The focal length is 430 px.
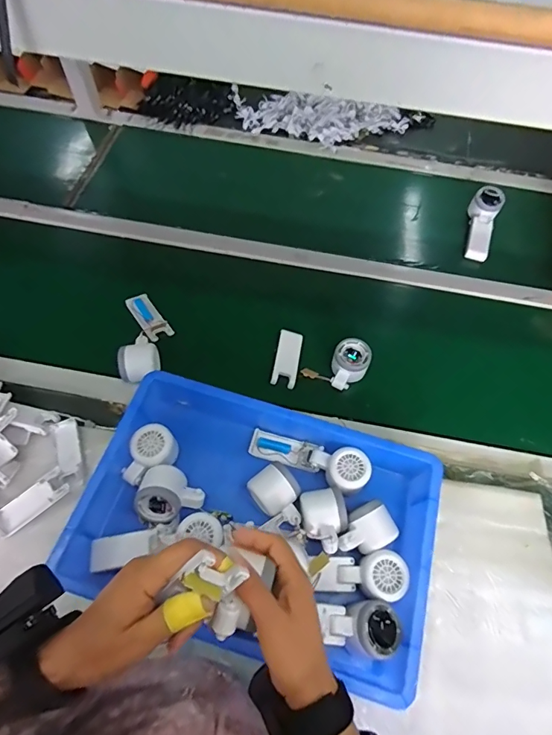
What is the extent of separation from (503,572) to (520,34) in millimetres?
593

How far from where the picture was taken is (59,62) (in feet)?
3.288

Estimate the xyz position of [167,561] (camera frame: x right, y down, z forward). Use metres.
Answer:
(-0.077, 0.140, 0.314)

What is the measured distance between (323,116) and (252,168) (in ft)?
0.687

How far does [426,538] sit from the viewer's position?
535 millimetres

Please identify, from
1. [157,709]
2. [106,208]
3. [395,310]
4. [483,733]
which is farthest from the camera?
[106,208]

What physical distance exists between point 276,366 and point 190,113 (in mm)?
724

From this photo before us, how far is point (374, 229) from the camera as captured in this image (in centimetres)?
99.2

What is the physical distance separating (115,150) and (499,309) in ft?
2.919

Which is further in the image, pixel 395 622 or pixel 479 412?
pixel 479 412

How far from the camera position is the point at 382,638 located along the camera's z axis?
50.3cm

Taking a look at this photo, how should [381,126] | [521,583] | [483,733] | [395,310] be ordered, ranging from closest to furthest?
[483,733], [521,583], [395,310], [381,126]

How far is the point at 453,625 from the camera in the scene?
0.548 m

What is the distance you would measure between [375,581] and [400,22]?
1.764 ft

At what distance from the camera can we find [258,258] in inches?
32.00

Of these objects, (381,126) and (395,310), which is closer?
(395,310)

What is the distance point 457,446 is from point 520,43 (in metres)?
0.549

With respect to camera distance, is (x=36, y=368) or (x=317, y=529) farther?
(x=36, y=368)

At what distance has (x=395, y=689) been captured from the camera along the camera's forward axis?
1.531 ft

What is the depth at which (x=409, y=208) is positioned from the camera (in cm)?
99.9

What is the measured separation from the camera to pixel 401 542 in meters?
0.570

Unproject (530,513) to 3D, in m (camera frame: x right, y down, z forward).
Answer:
(0.363, 0.208, 0.608)

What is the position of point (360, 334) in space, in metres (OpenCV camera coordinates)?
(0.160, -0.062, 0.801)
